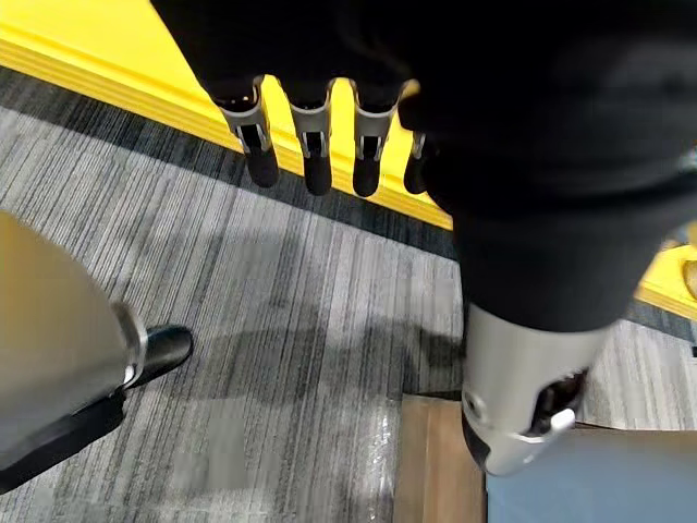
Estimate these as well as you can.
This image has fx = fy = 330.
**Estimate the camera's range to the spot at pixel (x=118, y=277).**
~494 millimeters

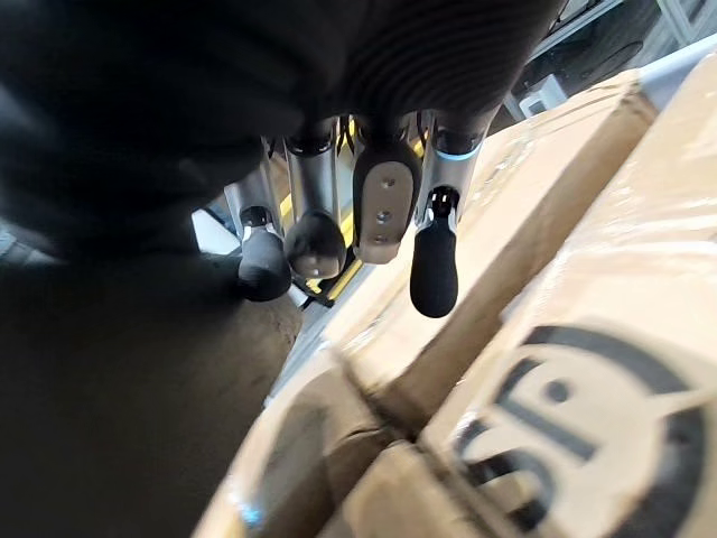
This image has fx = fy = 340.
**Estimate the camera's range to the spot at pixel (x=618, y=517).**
~78 millimeters

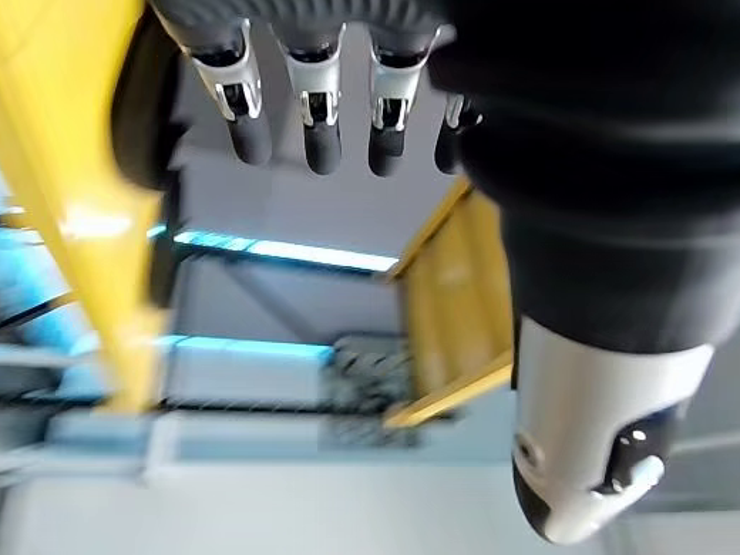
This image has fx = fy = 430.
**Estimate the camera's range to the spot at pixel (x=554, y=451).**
~100 millimeters

